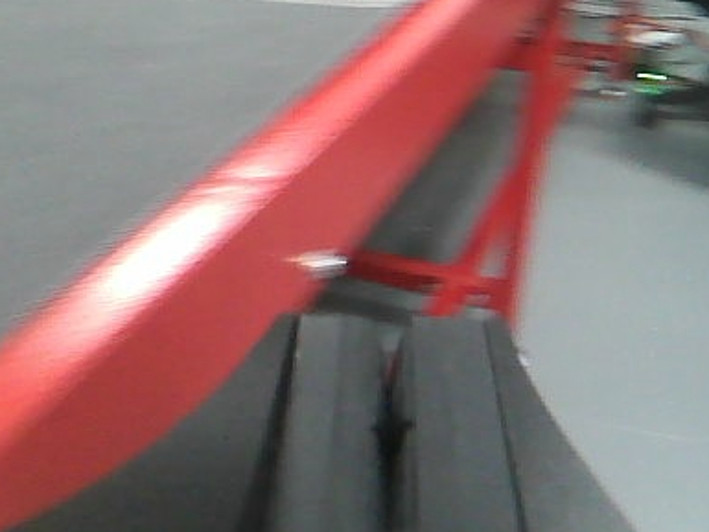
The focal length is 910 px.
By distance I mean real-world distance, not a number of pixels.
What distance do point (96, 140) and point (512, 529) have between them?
403 millimetres

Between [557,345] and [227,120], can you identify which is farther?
[557,345]

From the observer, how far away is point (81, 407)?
289mm

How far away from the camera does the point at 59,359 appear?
291mm

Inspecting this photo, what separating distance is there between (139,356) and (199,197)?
98 mm

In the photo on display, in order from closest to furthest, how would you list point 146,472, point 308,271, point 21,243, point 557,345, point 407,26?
1. point 146,472
2. point 21,243
3. point 308,271
4. point 407,26
5. point 557,345

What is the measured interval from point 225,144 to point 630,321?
1771mm

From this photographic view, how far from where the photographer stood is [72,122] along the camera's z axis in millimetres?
465

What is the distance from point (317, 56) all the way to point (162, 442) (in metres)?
0.490

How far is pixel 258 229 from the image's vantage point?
1.293 feet

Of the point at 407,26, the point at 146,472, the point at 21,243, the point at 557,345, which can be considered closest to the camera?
the point at 146,472

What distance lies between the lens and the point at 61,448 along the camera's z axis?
0.925ft

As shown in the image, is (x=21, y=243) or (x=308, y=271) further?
(x=308, y=271)

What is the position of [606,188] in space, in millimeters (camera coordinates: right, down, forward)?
(740, -227, 2647)

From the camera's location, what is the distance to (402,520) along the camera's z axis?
84mm

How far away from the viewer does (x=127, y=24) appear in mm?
602

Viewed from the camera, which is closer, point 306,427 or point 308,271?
point 306,427

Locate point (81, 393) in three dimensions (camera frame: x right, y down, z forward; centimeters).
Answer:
(-8.4, 3.9, 28.9)

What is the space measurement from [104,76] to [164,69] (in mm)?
35

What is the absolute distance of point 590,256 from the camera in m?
2.304

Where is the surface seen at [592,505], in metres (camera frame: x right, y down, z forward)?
(0.021, 0.021, 0.083)

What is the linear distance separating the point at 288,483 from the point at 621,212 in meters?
2.546

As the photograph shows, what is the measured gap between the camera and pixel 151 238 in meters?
0.363
